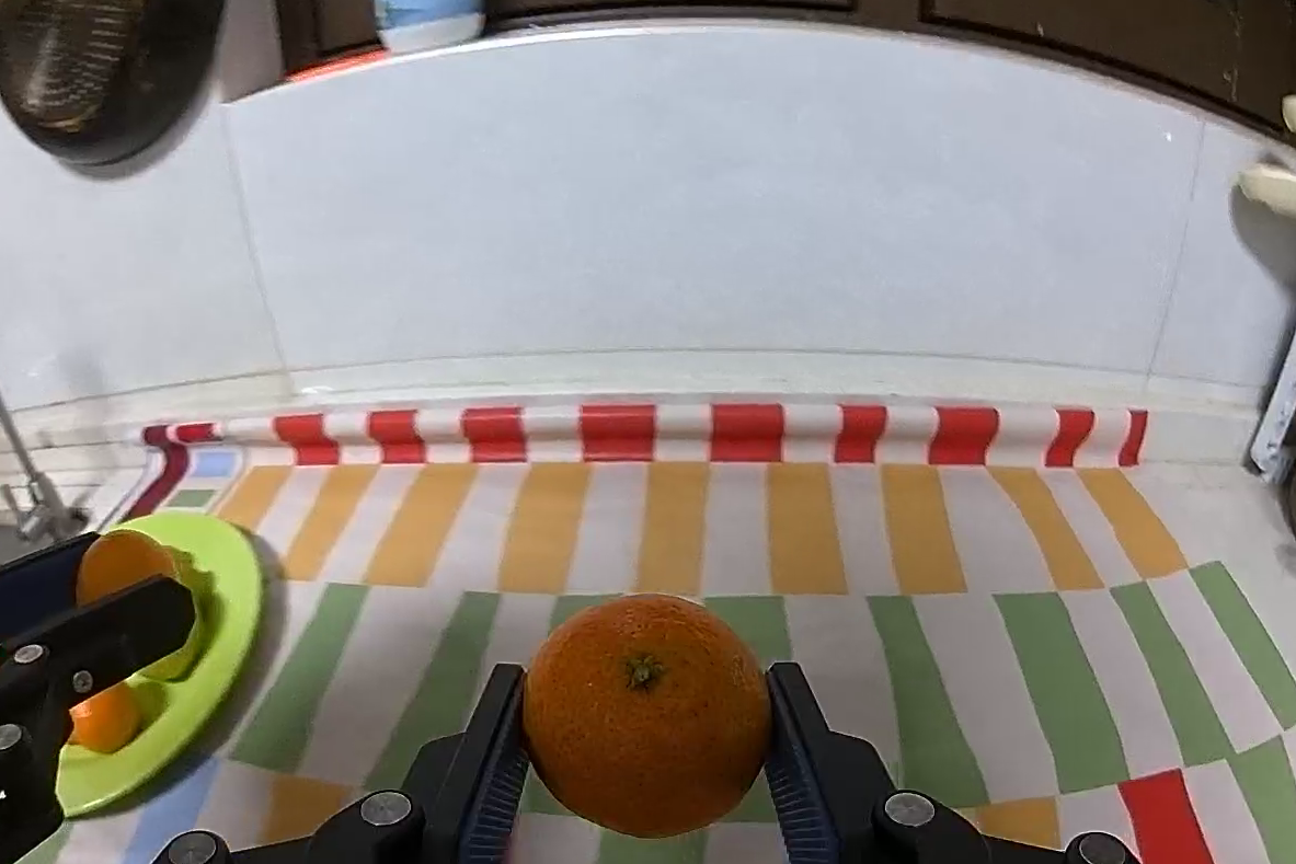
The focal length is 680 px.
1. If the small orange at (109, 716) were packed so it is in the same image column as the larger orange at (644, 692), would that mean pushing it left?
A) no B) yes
A)
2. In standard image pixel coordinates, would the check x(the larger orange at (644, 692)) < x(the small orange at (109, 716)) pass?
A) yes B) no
B)
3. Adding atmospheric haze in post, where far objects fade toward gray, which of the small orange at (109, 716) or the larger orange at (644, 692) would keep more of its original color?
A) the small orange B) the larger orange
B)
